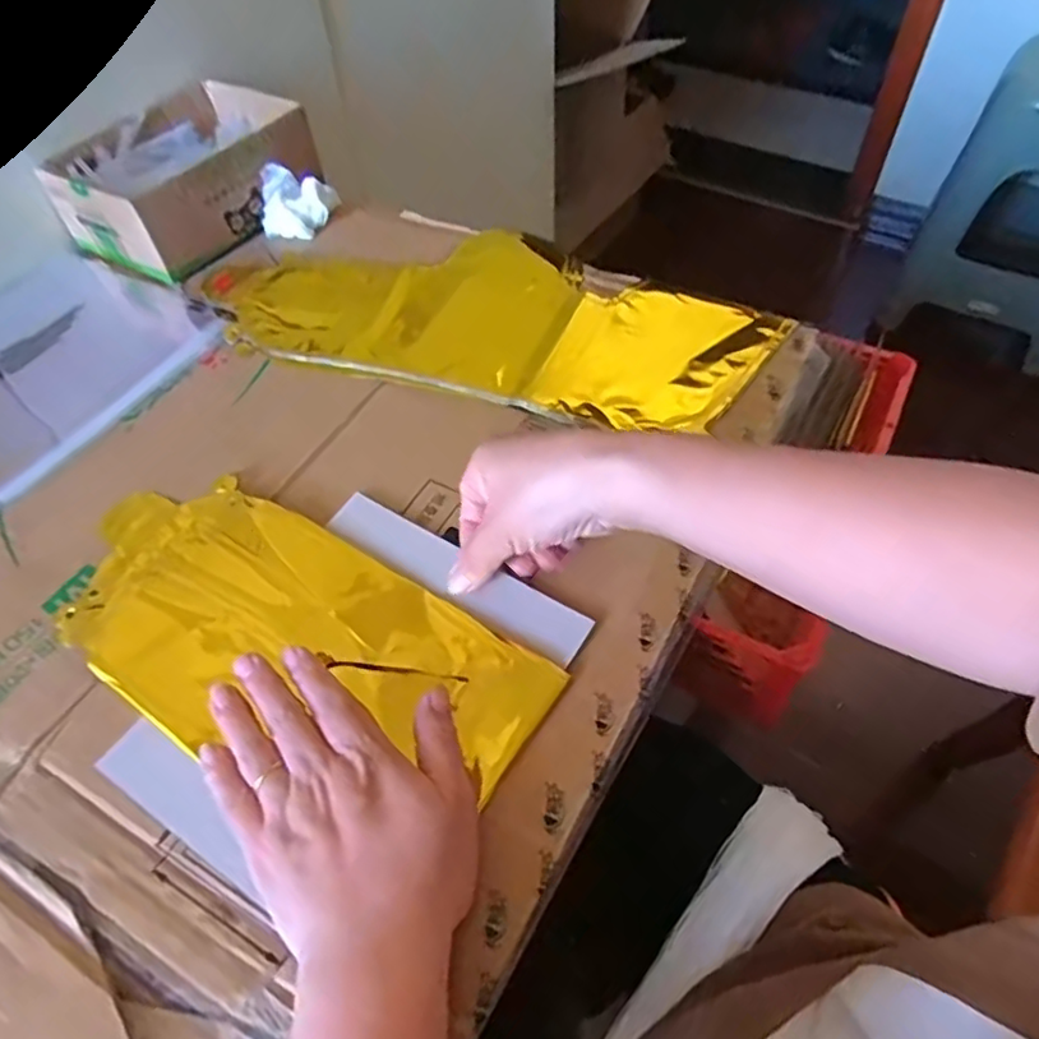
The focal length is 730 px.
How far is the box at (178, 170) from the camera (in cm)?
61.5
